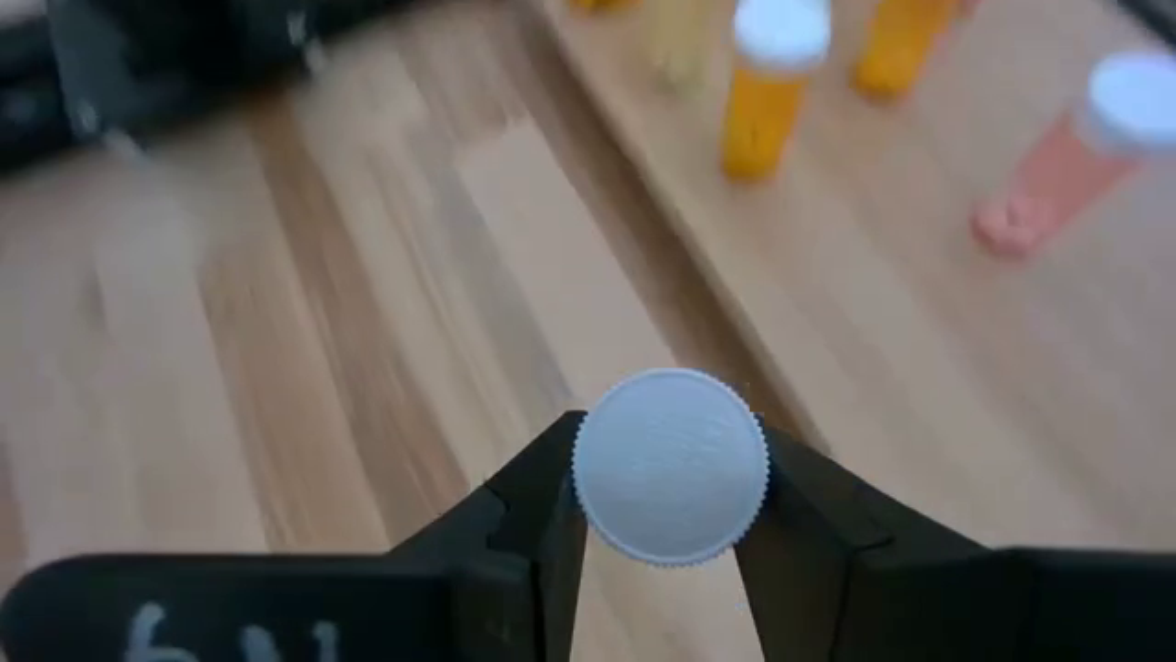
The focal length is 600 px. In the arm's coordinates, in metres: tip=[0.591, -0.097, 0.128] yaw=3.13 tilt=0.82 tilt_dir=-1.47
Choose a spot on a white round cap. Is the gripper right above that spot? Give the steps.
White round cap: at (671, 447)
Spot straight below the gripper: (649, 434)
Offset right in the picture ≈ 0.003 m
Offset up in the picture ≈ -0.011 m
Picture right, in the arm's axes = (cos(yaw), sin(yaw)) = (cos(3.13), sin(3.13)) = (-1.000, 0.012)
Picture up, in the arm's axes = (-sin(yaw), cos(yaw)) = (-0.012, -1.000)
Move = offset right × picture right + offset up × picture up = 0.003 × (-1.000, 0.012) + (-0.011) × (-0.012, -1.000) = (-0.003, 0.011) m
Target = tip + move = (0.591, -0.097) + (-0.003, 0.011) = (0.588, -0.086) m
Length of the move = √((-0.003)² + 0.011²) = 0.011 m
Lined up (within 0.02 m)? 0.011 < 0.02, so yes
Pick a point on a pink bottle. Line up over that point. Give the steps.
Pink bottle: at (1116, 129)
Spot straight below the gripper: (649, 434)
Offset right in the picture ≈ 0.119 m
Offset up in the picture ≈ 0.080 m
Picture right, in the arm's axes = (cos(yaw), sin(yaw)) = (cos(3.13), sin(3.13)) = (-1.000, 0.012)
Picture up, in the arm's axes = (-sin(yaw), cos(yaw)) = (-0.012, -1.000)
Move = offset right × picture right + offset up × picture up = 0.119 × (-1.000, 0.012) + 0.080 × (-0.012, -1.000) = (-0.120, -0.079) m
Target = tip + move = (0.591, -0.097) + (-0.120, -0.079) = (0.471, -0.176) m
Length of the move = √((-0.120)² + (-0.079)²) = 0.144 m
Lined up before moving (within 0.02 m)? 0.144 ≥ 0.02, so no
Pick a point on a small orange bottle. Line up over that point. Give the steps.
Small orange bottle: at (781, 26)
Spot straight below the gripper: (649, 434)
Offset right in the picture ≈ 0.040 m
Offset up in the picture ≈ 0.113 m
Picture right, in the arm's axes = (cos(yaw), sin(yaw)) = (cos(3.13), sin(3.13)) = (-1.000, 0.012)
Picture up, in the arm's axes = (-sin(yaw), cos(yaw)) = (-0.012, -1.000)
Move = offset right × picture right + offset up × picture up = 0.040 × (-1.000, 0.012) + 0.113 × (-0.012, -1.000) = (-0.041, -0.113) m
Target = tip + move = (0.591, -0.097) + (-0.041, -0.113) = (0.550, -0.210) m
Length of the move = √((-0.041)² + (-0.113)²) = 0.120 m
Lined up before moving (within 0.02 m)? 0.120 ≥ 0.02, so no
